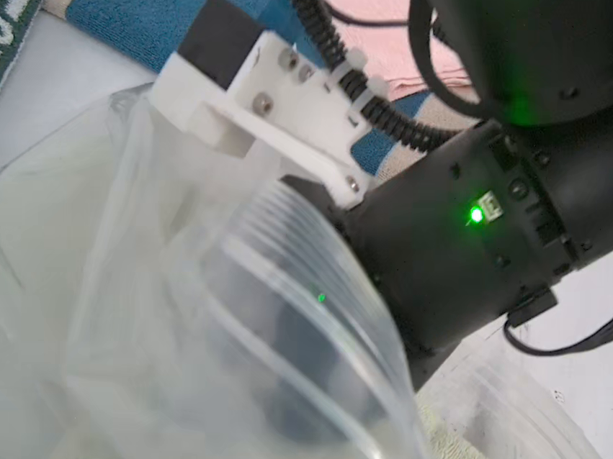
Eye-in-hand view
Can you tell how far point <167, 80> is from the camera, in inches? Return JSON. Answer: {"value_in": 7.4}
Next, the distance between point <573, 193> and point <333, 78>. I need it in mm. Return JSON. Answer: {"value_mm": 82}
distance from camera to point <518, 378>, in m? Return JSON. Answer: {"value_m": 0.281}
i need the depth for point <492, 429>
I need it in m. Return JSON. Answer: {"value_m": 0.265}
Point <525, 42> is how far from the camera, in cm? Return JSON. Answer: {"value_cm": 9.0}
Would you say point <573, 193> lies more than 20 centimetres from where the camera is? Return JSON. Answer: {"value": false}
